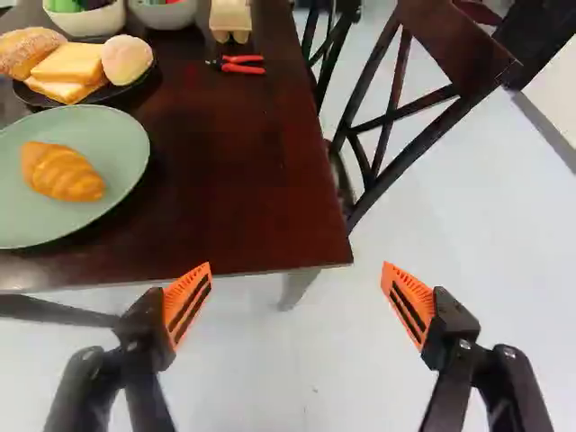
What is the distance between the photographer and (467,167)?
146.1 centimetres

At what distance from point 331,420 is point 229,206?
0.88 m

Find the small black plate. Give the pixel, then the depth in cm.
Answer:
(112, 91), 38.2 cm

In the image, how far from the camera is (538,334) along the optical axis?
0.97m

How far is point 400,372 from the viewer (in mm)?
843

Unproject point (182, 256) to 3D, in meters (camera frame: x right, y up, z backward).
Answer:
(-0.141, -0.040, -0.264)

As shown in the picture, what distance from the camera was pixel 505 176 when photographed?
4.804 ft

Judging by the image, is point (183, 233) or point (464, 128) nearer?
point (183, 233)

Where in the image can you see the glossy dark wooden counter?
(225, 171)

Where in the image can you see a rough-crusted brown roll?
[30, 50]

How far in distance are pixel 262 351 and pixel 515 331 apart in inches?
45.65

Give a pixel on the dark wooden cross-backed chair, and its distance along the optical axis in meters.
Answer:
(450, 54), 0.404 meters

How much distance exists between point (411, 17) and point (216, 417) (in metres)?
1.27

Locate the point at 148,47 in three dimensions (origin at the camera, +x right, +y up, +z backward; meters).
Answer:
(-0.284, 0.339, -0.402)

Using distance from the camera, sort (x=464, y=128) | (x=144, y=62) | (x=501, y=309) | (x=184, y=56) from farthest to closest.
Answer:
(x=464, y=128) > (x=501, y=309) > (x=184, y=56) > (x=144, y=62)

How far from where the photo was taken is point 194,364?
2.518 feet

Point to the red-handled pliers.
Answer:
(240, 66)

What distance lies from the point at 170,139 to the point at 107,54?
196 mm

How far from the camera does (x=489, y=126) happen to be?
1.73 metres

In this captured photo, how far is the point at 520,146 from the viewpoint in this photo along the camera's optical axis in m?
1.66

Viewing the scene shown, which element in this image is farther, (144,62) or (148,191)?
(144,62)

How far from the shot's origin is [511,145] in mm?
1652
